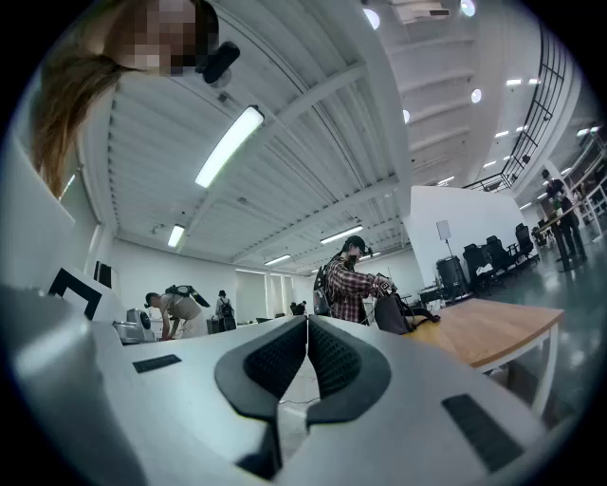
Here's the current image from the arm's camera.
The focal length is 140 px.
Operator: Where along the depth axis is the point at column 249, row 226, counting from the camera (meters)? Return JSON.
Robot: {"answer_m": 3.327}
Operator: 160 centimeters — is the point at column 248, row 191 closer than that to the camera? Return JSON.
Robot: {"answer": false}
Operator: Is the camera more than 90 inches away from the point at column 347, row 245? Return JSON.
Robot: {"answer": false}
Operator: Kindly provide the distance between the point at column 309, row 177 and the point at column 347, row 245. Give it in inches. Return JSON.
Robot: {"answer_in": 61.4}
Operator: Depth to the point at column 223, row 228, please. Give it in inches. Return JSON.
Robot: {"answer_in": 125.4}
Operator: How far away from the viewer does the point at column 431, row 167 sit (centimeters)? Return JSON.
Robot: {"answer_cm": 277.1}
